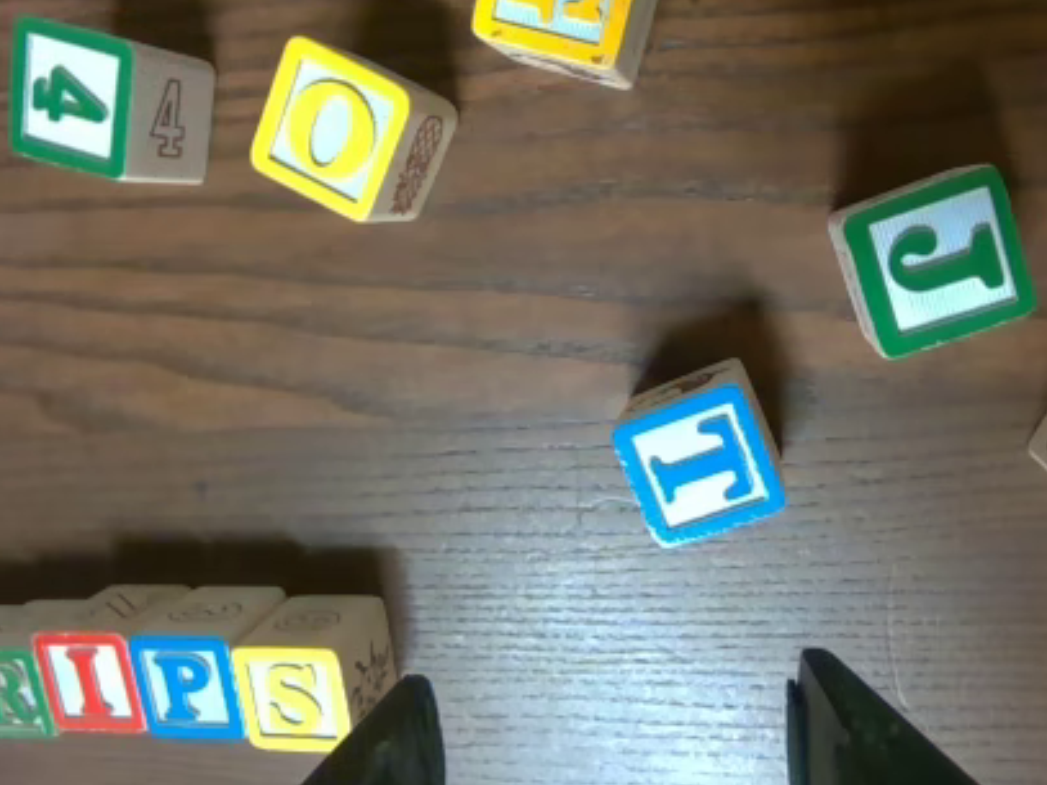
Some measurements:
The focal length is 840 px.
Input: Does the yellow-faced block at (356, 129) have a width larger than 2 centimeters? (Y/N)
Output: Y
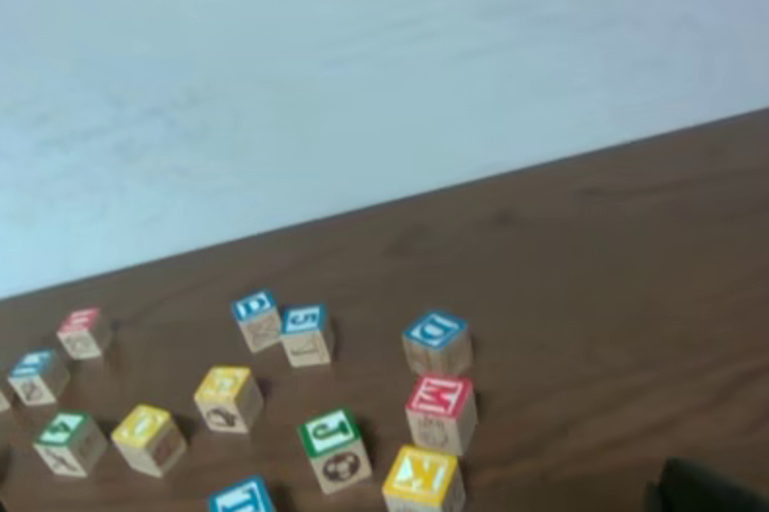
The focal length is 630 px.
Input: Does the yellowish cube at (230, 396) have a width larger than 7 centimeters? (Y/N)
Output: N
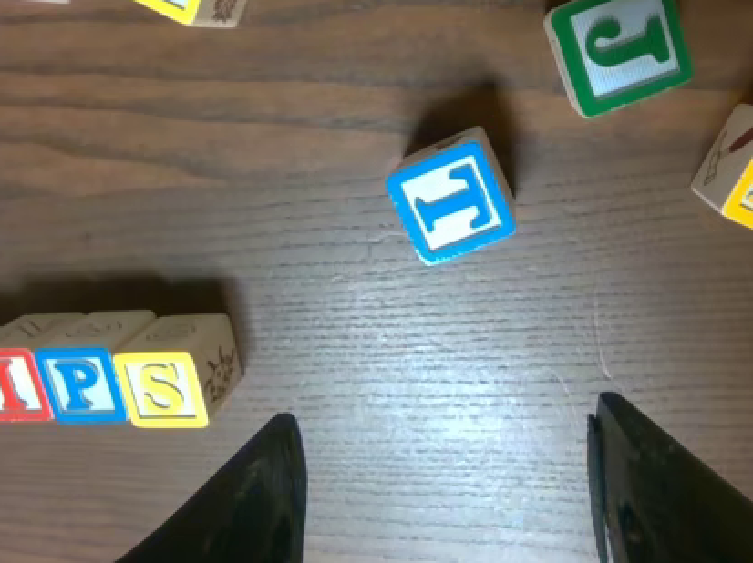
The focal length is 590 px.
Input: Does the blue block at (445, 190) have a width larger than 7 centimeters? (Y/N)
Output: N
